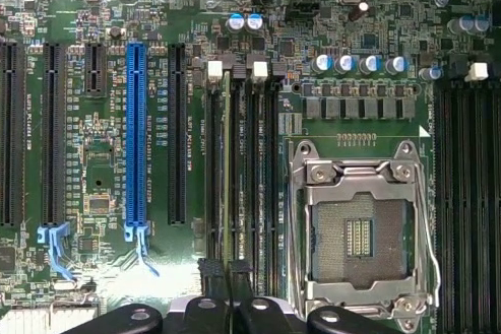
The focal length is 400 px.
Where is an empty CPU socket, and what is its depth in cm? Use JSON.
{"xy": [360, 231], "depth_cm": 21.1}
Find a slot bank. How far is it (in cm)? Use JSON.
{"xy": [265, 170], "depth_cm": 20.9}
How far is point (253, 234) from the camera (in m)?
0.208
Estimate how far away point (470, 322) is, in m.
0.212
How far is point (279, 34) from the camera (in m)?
0.214
